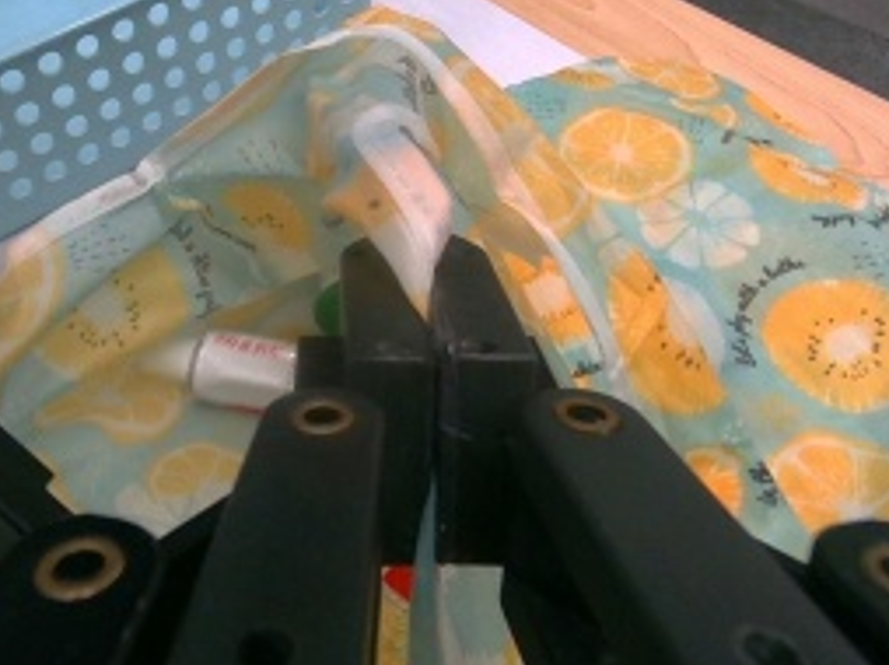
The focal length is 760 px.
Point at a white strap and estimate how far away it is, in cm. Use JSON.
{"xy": [421, 183], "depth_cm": 11.3}
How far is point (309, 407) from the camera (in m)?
0.071
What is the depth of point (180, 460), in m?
0.233
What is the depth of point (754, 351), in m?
0.243
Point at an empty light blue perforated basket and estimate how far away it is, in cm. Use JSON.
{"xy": [124, 26], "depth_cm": 28.0}
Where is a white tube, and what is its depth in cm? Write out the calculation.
Pixel: (243, 365)
Endpoints: (215, 405), (227, 332)
Size in the image = √((227 − 215)² + (405 − 332)²) = 74 px
Actual size ≈ 2.3 cm
Depth = focal length × actual size ÷ size in the image = 760 × 2.3 ÷ 74 = 23.6 cm
